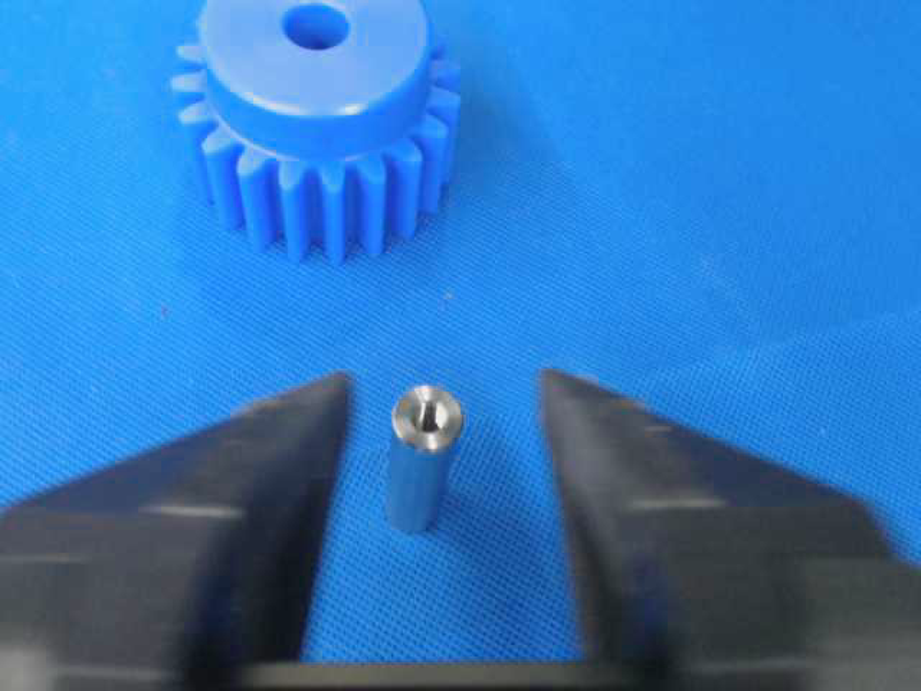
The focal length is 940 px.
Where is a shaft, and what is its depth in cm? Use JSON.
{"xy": [422, 457], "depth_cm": 15.3}
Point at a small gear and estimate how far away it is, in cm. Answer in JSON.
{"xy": [318, 123], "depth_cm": 19.4}
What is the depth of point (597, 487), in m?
0.117
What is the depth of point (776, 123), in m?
0.255
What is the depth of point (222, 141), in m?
0.202
